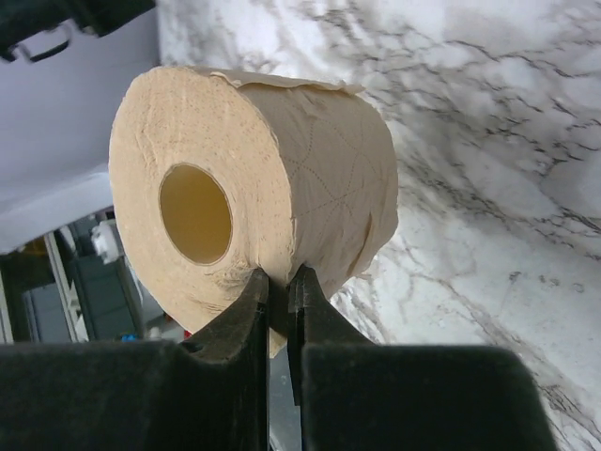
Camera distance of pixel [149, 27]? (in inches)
27.7 in
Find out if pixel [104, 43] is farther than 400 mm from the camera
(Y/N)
Y
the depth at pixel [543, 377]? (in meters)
0.241 m
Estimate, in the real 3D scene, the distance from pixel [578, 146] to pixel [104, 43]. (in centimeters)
77.2 cm
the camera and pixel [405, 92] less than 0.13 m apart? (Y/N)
N
